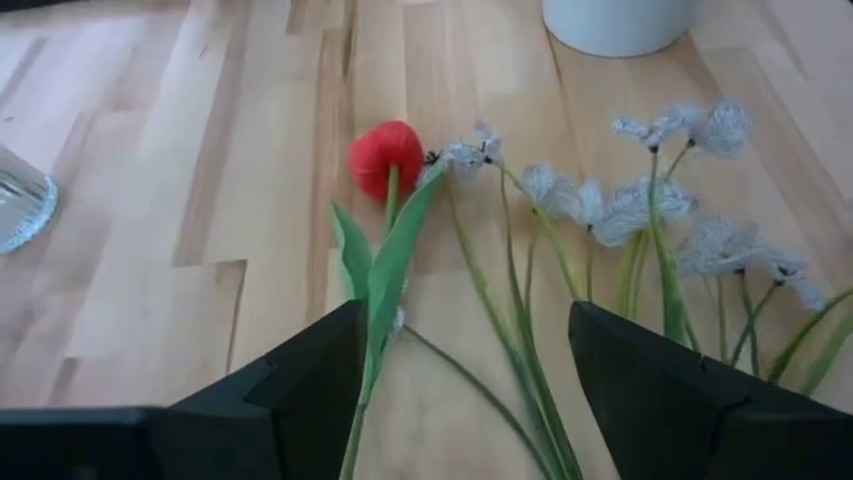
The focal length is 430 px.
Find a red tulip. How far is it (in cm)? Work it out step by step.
Pixel: (387, 155)
Edges: (352, 173), (421, 151)
Apparent span = sqrt((421 - 352)^2 + (173 - 151)^2) = 72 px
Actual span ≈ 3.7 cm
Distance from the camera = focal length * actual span / apparent span = 430 * 3.7 / 72 = 22.1 cm
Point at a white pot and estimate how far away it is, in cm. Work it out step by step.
Pixel: (620, 20)
Edges: (548, 29), (687, 29)
Apparent span = 687 - 548 = 139 px
Actual span ≈ 8.0 cm
Distance from the camera = focal length * actual span / apparent span = 430 * 8.0 / 139 = 24.7 cm
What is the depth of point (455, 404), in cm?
17.7
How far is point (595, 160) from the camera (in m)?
0.225
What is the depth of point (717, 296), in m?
0.178
